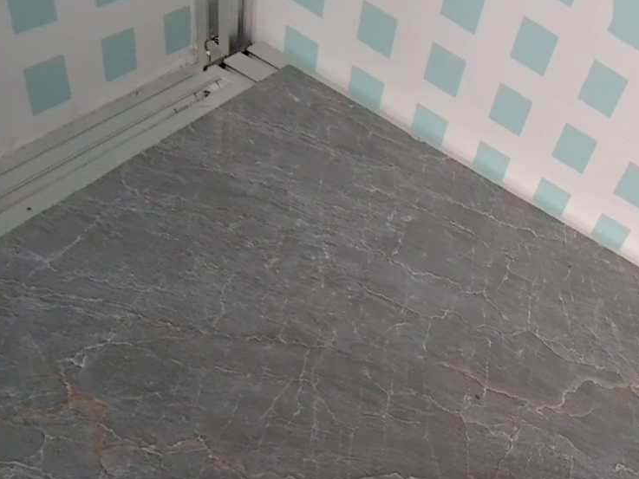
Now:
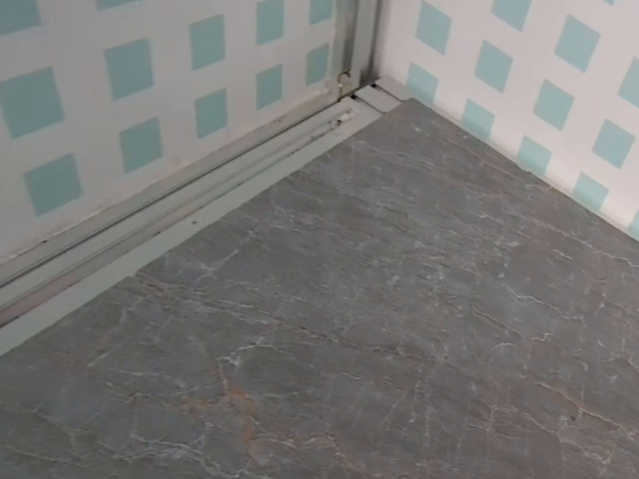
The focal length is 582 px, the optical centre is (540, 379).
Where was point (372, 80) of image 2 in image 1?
[244, 46]
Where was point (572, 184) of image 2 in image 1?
[471, 153]
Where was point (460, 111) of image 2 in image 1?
[346, 79]
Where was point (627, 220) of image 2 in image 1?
[530, 189]
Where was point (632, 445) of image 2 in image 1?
[540, 420]
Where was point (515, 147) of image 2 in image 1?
[408, 116]
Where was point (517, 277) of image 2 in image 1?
[412, 253]
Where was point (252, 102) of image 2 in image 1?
[100, 72]
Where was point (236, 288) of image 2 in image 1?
[81, 280]
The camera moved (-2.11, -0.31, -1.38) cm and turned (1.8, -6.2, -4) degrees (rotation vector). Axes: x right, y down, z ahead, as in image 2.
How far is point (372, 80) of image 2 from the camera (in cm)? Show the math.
Same point in image 1: (244, 46)
Lens distortion: small, but non-square pixels can throw off triangulation
Estimated depth ≈ 53.7 cm
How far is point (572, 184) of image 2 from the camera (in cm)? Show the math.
Same point in image 1: (471, 153)
Lens distortion: small, but non-square pixels can throw off triangulation
Estimated depth ≈ 53.2 cm
